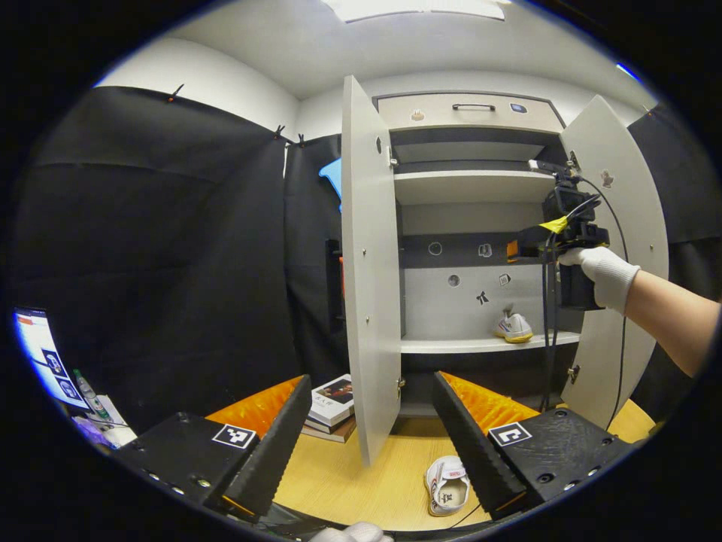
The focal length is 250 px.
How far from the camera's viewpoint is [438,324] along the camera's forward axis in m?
0.743

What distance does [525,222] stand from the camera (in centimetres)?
64.3

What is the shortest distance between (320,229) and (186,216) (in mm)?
587

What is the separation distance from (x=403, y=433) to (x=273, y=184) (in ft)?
3.871

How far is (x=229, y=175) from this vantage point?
0.788 meters

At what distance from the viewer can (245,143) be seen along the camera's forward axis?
2.711 feet

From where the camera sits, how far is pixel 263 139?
909 mm

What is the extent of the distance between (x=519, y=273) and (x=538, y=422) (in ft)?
2.441

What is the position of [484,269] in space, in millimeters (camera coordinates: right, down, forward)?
(392, -5, 692)

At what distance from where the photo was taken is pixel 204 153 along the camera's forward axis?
26.24 inches

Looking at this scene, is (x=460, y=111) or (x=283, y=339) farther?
(x=283, y=339)

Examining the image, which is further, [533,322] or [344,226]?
[533,322]

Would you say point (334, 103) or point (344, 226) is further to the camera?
point (334, 103)

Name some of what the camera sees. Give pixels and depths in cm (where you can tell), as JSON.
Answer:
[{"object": "shoe cabinet", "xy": [473, 184], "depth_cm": 50.8}, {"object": "table", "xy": [364, 482]}]

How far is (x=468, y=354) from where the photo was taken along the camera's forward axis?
66.7 cm

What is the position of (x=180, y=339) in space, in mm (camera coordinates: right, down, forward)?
(-610, 255, 606)

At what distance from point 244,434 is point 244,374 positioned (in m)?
0.933

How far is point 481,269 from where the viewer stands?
0.695 meters
